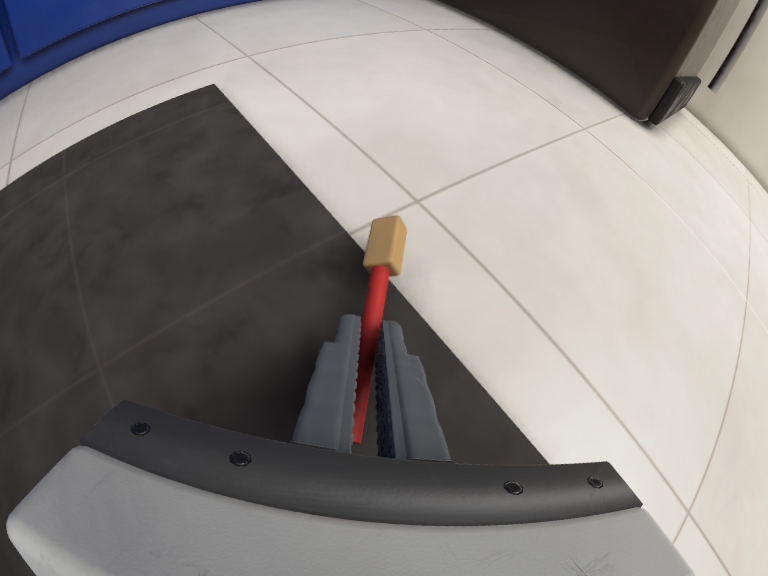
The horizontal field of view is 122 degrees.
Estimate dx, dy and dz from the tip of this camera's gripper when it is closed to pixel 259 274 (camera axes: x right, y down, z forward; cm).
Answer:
(-8.2, -3.8, 4.8)

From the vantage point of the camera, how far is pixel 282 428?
0.201 meters

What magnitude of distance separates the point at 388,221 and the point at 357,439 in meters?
0.144

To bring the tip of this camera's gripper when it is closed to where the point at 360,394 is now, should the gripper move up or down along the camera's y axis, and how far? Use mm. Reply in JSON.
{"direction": "down", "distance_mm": 29}

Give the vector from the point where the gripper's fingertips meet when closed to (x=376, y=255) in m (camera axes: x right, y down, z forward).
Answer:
(0.004, -0.049, 0.027)

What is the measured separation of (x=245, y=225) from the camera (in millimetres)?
276

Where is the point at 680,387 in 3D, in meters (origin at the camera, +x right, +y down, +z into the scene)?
(0.300, 0.101, 0.268)

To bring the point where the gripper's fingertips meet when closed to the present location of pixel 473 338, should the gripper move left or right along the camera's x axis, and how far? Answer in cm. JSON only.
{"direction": "right", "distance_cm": 7.6}

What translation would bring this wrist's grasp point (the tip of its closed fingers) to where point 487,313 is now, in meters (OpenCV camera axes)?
(0.091, -0.008, 0.071)

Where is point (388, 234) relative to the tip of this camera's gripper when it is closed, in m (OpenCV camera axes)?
(0.012, -0.064, 0.033)

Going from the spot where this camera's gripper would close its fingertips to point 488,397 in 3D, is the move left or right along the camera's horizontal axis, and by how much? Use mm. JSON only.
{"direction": "right", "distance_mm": 81}

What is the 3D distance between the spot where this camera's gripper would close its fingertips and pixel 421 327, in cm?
5.9

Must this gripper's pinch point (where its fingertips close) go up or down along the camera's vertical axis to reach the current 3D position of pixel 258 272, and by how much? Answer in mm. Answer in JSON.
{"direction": "up", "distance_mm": 40}

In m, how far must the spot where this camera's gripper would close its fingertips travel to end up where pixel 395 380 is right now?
0.073

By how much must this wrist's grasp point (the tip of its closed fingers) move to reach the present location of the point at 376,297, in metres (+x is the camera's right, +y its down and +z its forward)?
(0.005, -0.023, 0.012)

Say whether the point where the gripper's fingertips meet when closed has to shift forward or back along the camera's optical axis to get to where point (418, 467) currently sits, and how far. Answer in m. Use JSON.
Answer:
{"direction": "back", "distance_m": 0.134}

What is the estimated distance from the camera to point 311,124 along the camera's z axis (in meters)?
0.373

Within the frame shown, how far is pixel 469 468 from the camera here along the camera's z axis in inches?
2.89
